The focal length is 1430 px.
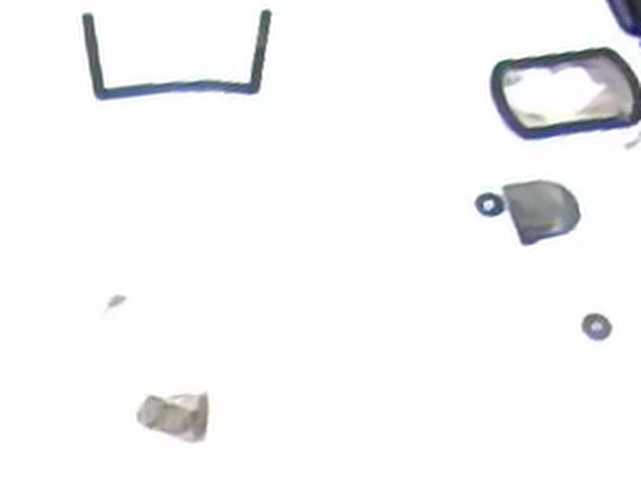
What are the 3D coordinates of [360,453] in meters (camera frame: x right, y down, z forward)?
(0.006, 0.031, 0.211)

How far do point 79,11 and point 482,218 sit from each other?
76mm

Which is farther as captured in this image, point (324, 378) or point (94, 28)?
point (94, 28)

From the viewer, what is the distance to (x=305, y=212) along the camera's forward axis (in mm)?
229

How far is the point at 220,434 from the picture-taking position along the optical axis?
0.682 ft

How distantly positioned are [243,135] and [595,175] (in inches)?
2.24

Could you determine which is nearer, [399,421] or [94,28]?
[399,421]

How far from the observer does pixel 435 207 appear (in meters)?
0.23

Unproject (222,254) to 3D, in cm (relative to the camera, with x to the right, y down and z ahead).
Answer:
(-1.5, 0.2, 22.3)

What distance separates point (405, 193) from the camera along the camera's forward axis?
0.23 meters

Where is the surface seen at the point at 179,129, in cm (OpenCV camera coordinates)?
(-2.3, -1.8, 23.3)

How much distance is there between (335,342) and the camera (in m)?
0.22

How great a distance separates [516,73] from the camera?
24.6 centimetres

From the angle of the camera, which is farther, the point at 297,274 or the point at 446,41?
the point at 446,41

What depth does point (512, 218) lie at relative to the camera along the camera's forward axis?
0.23 metres

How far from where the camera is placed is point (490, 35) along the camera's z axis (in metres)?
0.25

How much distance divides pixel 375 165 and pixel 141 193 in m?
0.04

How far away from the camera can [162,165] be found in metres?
0.23

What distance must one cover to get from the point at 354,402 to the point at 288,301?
19 millimetres

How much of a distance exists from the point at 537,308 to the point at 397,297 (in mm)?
22

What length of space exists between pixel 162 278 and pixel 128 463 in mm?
31
